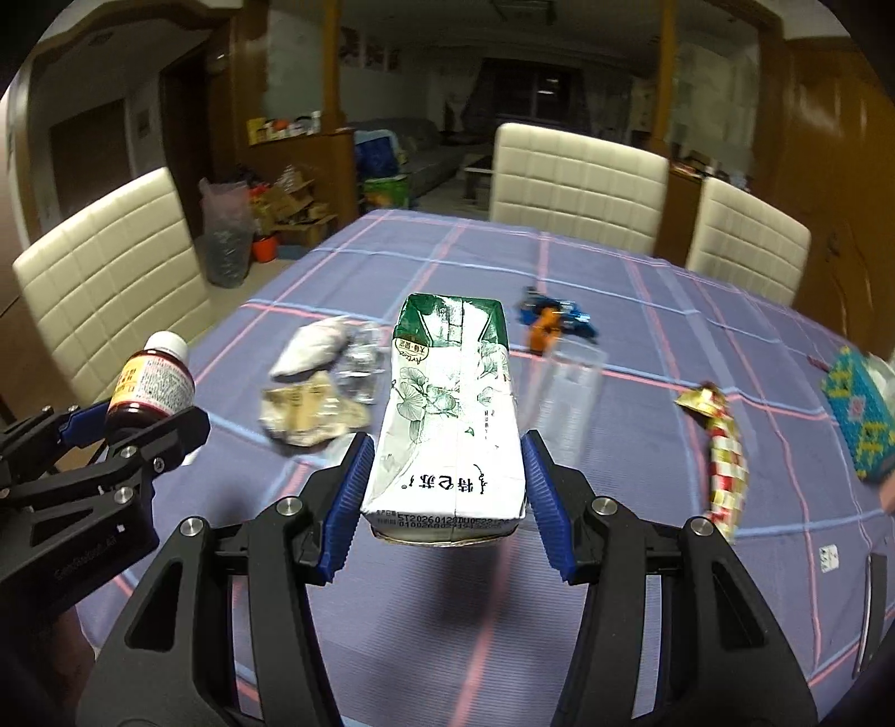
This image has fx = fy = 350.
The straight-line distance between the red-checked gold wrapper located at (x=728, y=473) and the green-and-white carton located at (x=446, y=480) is 22.5 centimeters.
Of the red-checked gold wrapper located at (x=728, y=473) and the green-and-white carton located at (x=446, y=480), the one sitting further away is the red-checked gold wrapper.
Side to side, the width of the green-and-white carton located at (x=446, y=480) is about 4.5 centimeters.
